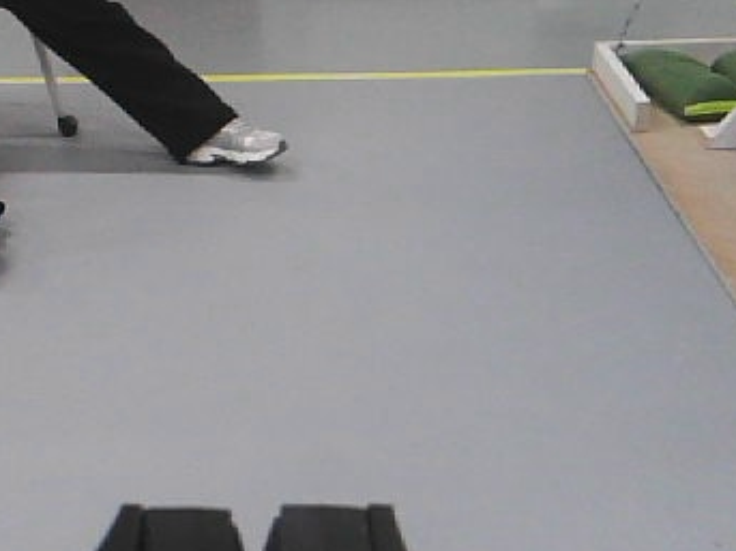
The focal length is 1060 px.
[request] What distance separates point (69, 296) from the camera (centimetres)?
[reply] 197.2
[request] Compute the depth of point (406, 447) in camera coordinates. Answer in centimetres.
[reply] 156.7
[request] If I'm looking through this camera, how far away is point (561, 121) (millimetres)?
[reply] 2794
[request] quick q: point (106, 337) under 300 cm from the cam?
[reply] yes
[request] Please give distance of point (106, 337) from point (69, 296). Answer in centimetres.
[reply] 18.1
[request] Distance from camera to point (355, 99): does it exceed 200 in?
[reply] no
